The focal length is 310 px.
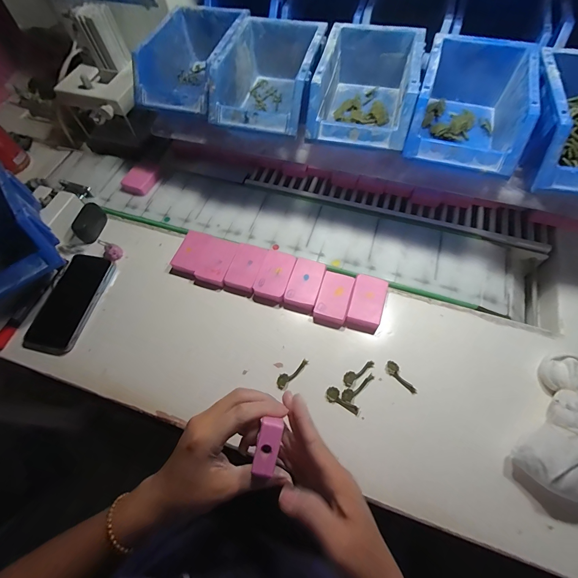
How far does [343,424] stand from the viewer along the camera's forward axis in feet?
1.190

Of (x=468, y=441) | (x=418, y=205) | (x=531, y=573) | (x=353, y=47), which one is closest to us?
(x=468, y=441)

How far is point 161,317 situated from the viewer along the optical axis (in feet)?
1.449

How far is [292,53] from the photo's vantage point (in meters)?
0.462

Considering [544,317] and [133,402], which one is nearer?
[133,402]

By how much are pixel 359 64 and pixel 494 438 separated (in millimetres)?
534

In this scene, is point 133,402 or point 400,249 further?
point 400,249

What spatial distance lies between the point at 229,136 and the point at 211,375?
0.337m

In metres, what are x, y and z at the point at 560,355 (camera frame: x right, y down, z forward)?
(0.331, 0.081, 0.375)

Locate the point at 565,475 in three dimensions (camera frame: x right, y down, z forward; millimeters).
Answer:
(266, 179, 296)

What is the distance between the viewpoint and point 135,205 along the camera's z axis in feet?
1.729

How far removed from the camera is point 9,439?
1.134 m

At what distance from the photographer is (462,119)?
409 millimetres

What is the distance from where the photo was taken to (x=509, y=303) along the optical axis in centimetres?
42.0

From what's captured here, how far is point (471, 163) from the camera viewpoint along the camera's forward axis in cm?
35.4

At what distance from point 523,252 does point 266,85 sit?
47.5cm

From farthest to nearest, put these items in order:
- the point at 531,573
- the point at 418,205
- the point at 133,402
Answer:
the point at 531,573, the point at 418,205, the point at 133,402

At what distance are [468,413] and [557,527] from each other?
0.399 feet

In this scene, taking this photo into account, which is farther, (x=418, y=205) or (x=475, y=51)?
(x=418, y=205)

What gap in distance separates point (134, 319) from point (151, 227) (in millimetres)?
165

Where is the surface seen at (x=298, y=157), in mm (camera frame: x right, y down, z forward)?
(12, -181, 421)

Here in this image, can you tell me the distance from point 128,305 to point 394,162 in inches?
16.58

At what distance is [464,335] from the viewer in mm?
410
